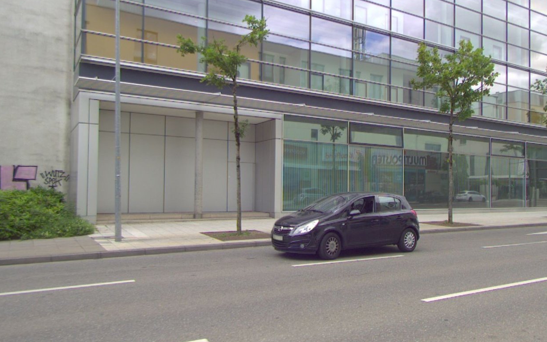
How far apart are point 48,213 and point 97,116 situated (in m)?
5.04

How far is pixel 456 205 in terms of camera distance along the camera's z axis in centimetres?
2432

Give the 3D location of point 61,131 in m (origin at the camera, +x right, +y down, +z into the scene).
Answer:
(-8.36, -1.51, 17.21)

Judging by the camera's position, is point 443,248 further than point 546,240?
No

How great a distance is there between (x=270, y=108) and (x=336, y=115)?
343cm

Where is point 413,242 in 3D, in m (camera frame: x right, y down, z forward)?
(3.51, 1.73, 10.87)

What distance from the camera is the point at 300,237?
372 inches

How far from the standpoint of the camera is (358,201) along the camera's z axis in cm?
1052

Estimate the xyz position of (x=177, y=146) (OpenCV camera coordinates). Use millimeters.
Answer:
(-4016, -988, 18284)

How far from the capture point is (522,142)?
27558 millimetres

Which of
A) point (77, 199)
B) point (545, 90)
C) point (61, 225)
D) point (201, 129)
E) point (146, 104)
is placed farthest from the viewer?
point (545, 90)

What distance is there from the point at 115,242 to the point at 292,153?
124 ft

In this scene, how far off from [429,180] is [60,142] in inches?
2036

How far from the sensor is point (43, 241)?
11.2m

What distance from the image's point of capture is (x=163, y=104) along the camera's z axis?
16.1 m

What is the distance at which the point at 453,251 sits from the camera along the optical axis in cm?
1019

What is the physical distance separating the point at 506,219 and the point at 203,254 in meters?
14.5

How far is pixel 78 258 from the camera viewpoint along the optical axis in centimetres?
966

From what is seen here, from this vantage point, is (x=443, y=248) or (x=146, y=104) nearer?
(x=443, y=248)

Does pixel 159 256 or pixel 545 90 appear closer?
pixel 159 256

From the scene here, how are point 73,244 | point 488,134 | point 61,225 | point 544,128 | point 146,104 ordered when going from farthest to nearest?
point 544,128
point 488,134
point 146,104
point 61,225
point 73,244

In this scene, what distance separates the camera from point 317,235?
30.7 ft

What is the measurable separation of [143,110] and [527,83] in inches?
788
